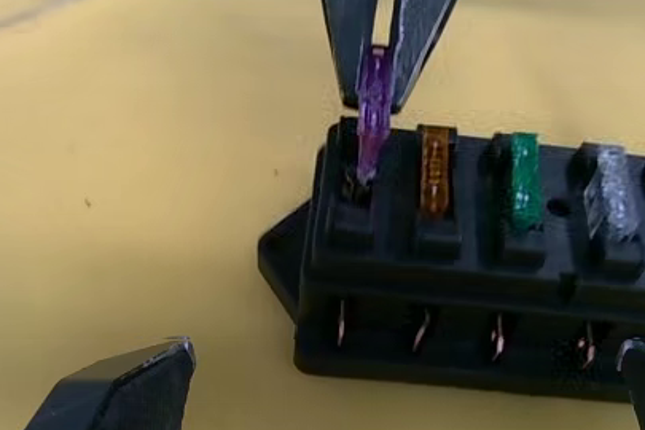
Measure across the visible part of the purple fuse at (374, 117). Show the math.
Real span ≈ 2.1 cm
Endpoints: (373, 177), (376, 45)
Span in the image = √((376 − 373)² + (177 − 45)²) = 132 px
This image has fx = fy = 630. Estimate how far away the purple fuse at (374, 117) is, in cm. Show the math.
Distance = focal length × real span ÷ span in the image = 630 × 2.1 ÷ 132 = 10.0 cm
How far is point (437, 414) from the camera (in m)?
0.12
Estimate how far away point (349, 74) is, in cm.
10.2
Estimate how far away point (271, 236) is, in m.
0.14
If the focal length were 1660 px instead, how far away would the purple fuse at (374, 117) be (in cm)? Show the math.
Distance = focal length × real span ÷ span in the image = 1660 × 2.1 ÷ 132 = 26.4 cm
